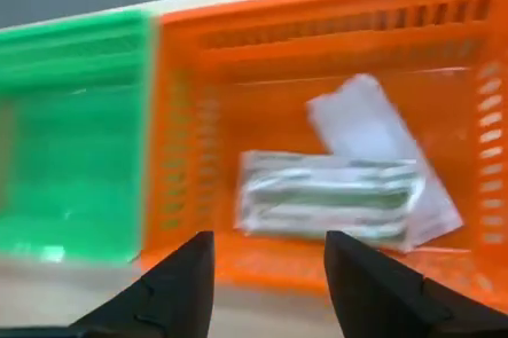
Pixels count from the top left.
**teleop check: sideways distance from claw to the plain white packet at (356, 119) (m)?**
Best guess: 0.045 metres to the right.

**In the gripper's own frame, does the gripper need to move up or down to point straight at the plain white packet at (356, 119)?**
The gripper should go up.

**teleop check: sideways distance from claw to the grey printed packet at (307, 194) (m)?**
Best guess: 0.023 metres to the right.

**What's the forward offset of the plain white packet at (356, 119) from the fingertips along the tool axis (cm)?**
8.1 centimetres in the pointing direction.

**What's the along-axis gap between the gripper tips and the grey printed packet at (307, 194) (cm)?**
7.3 centimetres or so.

